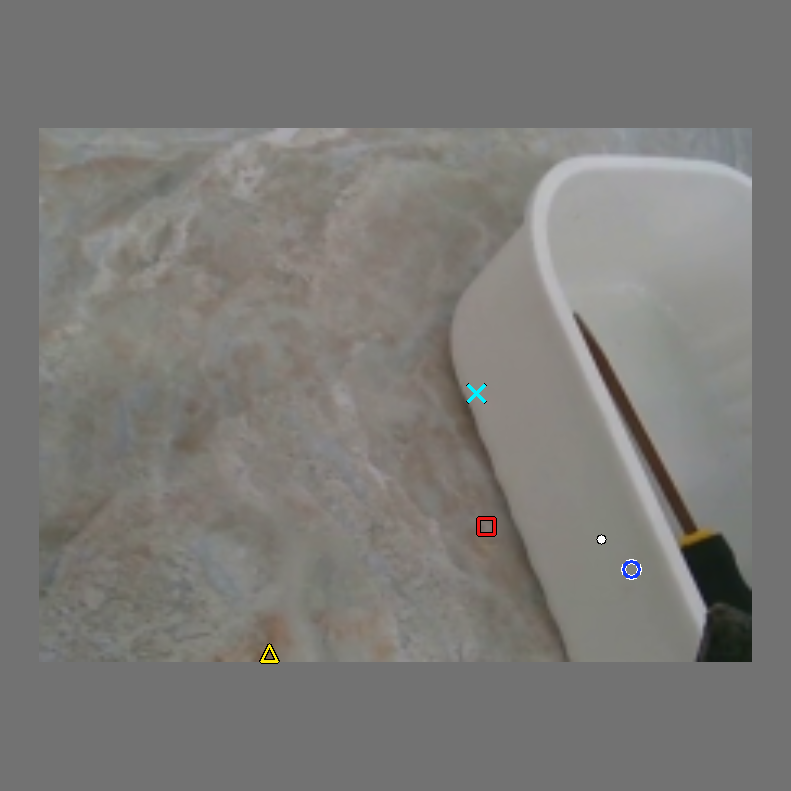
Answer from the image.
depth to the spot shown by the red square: 23.2 centimeters.
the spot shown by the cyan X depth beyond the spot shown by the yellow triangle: 5.4 centimeters.
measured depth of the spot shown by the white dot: 19.3 centimeters.
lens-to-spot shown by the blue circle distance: 18.5 centimeters.
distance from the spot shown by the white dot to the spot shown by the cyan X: 6.5 centimeters.
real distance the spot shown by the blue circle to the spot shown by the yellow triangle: 9.8 centimeters.
